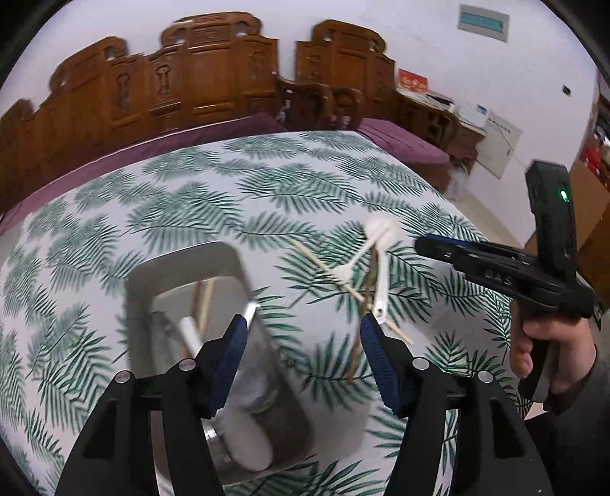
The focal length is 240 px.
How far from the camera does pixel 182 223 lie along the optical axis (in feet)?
1.039

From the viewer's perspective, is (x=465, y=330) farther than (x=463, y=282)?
No

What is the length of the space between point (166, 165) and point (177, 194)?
0.156 meters

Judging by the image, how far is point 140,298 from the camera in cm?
20.0

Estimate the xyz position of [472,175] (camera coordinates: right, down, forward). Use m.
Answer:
(1.305, -0.654, 1.395)

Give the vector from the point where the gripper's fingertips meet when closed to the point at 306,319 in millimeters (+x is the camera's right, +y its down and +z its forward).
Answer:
(2, 28, 108)

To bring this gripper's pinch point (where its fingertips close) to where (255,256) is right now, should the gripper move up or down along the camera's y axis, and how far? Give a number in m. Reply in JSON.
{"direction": "up", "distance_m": 0.038}

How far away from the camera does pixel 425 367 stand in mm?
71

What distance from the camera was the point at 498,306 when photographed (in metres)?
0.268

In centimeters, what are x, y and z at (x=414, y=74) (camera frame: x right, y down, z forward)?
(78.2, -132.0, 114.6)

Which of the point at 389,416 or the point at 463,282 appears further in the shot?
the point at 463,282

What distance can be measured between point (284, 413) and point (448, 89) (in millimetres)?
2188

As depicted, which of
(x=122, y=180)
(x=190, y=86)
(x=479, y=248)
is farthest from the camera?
(x=190, y=86)

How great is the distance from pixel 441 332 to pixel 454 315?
3.8 centimetres

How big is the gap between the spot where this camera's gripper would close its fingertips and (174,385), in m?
0.082

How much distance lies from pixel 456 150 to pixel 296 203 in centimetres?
145.9

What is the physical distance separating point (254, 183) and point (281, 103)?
89.6cm

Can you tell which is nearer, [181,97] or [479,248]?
[479,248]

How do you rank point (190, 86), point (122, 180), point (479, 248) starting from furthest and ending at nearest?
point (190, 86) > point (122, 180) > point (479, 248)

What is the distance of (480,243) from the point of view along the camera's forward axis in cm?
19.1

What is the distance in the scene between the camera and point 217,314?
22.8 cm

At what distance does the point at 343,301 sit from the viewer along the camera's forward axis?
25.8 centimetres

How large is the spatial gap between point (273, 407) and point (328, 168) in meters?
0.437

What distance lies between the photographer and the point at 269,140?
1.788 ft

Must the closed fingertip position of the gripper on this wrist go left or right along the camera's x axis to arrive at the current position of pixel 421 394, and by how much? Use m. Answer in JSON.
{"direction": "right", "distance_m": 0.037}

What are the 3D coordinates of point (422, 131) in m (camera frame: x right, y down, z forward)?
(0.711, -0.772, 1.132)

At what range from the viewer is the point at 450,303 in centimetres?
26.7
